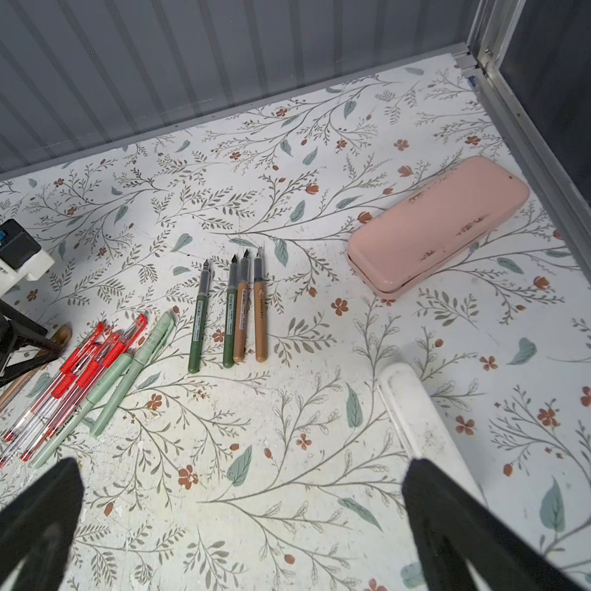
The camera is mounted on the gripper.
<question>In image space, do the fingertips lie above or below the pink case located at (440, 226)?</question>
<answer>below</answer>
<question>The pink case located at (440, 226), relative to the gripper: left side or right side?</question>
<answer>right</answer>
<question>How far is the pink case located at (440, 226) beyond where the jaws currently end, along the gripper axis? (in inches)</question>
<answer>9.5</answer>
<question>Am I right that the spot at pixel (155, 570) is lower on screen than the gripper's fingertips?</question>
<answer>yes</answer>
